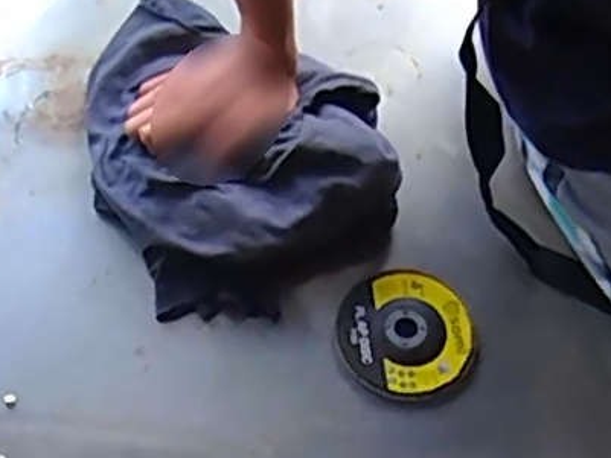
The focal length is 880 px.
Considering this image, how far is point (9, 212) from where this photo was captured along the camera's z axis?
2.172ft

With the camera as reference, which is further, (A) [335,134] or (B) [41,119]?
(B) [41,119]

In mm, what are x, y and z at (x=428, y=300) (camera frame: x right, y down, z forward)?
(85, 49, 615)

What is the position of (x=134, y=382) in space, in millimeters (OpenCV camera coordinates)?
(-116, 104, 588)

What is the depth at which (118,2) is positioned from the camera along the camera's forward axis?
2.442 feet

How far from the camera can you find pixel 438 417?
0.58 metres

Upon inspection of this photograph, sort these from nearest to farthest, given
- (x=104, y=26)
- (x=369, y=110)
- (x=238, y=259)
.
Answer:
(x=238, y=259) < (x=369, y=110) < (x=104, y=26)

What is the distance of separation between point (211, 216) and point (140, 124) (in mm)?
102

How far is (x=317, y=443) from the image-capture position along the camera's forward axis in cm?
57.0

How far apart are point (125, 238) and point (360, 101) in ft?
0.66

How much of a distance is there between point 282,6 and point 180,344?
0.797 ft

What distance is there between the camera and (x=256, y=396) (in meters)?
0.59

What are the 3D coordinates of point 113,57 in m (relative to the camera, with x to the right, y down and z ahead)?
(-0.156, -0.140, 0.708)

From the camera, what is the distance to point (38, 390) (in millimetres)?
586

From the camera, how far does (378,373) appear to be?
59.2cm

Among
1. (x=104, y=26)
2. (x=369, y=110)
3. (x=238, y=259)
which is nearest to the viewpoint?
(x=238, y=259)

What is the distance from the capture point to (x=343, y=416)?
22.78 inches

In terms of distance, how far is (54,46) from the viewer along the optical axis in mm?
728

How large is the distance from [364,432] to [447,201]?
0.19 metres

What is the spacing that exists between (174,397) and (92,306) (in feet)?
0.30

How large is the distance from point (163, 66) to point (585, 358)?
0.38m

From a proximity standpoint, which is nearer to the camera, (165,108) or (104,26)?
(165,108)
